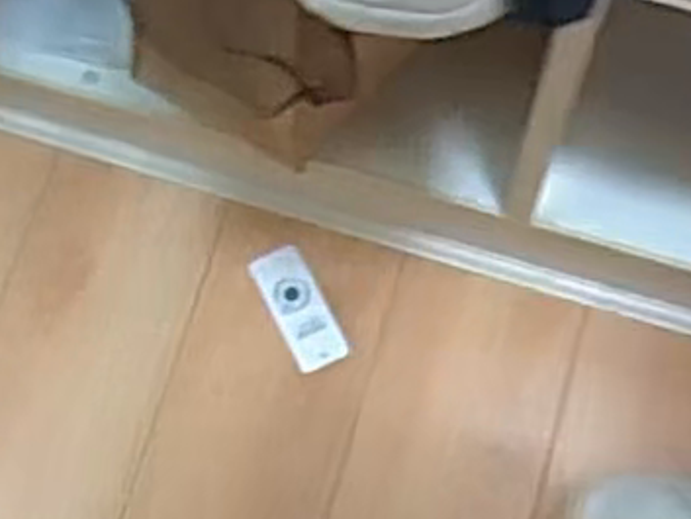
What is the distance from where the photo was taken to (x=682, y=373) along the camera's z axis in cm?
105.0

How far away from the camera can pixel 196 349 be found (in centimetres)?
102.3

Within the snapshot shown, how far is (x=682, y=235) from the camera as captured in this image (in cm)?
94.3

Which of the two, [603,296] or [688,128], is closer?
[688,128]

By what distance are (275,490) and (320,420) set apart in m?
0.064

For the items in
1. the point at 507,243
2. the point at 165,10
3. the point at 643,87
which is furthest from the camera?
the point at 507,243

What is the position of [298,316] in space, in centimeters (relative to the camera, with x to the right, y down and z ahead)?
(-3.6, 4.4, 103.3)

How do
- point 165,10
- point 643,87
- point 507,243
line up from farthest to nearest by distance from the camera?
point 507,243 > point 643,87 > point 165,10

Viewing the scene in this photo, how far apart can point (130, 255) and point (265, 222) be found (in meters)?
0.108

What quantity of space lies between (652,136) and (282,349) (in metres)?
0.320

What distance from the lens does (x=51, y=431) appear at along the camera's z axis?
988mm

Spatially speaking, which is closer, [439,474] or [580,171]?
[580,171]

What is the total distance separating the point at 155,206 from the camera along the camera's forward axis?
3.436 ft

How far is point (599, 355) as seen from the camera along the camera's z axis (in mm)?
1052

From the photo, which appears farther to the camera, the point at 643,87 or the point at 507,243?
the point at 507,243

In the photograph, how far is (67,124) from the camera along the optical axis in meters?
1.072

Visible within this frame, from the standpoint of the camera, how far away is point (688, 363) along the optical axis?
1.051m

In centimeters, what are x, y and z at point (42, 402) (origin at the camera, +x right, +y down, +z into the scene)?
(-22.6, 10.6, 99.2)

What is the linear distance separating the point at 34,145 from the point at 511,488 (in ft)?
1.515

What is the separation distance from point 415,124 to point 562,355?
24.3cm

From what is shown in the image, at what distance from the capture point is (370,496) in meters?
1.018

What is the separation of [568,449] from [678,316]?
0.432 feet

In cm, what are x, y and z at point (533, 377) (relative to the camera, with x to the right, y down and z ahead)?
(14.6, 9.2, 104.9)
